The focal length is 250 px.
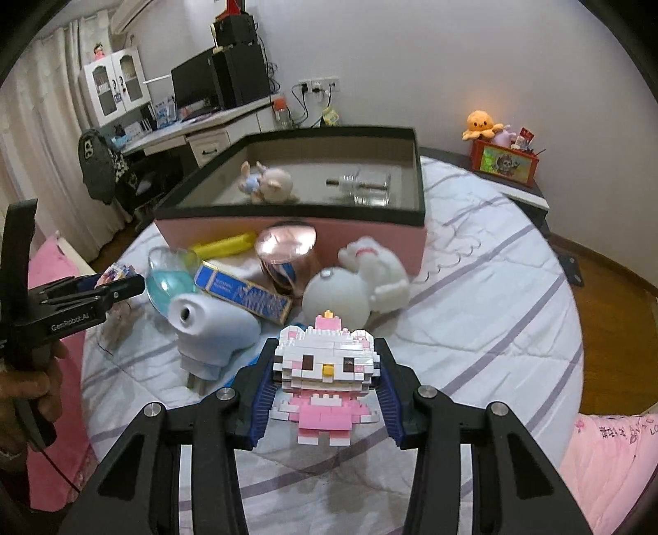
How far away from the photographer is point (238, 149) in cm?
35.7

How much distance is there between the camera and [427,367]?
0.473 ft

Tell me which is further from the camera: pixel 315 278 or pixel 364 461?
pixel 315 278

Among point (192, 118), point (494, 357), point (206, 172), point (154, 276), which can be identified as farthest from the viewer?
point (192, 118)

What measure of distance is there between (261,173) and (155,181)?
1.777 metres

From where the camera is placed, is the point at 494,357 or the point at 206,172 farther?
the point at 206,172

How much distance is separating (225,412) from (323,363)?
0.040 m

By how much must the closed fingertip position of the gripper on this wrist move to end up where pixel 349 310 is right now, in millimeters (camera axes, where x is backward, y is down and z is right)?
(-19, -20, 14)

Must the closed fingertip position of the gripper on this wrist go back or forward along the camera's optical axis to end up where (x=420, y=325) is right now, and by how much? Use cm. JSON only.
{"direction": "forward", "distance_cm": 3.6}

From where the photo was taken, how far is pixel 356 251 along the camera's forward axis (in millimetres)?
161

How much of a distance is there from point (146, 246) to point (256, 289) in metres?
0.225

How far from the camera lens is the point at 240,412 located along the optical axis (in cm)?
6.8

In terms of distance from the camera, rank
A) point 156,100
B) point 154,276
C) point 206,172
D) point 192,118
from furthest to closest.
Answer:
point 156,100, point 192,118, point 206,172, point 154,276

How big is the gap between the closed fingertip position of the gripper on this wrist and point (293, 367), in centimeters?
4.3

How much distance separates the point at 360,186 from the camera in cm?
26.0

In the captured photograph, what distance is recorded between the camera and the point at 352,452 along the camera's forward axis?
4.63 inches

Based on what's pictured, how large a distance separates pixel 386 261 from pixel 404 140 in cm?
25.7

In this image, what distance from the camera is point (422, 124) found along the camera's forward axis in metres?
1.068

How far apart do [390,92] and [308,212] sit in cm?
128.5

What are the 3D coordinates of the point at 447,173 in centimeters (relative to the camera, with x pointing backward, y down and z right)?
(-30.5, -15.5, 17.5)

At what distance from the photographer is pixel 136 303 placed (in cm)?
21.4

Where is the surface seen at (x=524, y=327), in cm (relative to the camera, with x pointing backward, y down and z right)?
(-14.6, 3.4, 15.1)

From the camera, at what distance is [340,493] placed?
10.2 centimetres

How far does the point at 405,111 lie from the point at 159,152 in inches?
68.33

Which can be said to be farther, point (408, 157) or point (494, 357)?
point (408, 157)

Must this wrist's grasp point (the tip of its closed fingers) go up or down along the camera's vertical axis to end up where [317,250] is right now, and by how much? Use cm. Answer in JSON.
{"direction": "up", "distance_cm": 6.3}

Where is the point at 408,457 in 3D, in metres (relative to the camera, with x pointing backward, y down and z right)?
(-0.110, 0.096, 0.046)
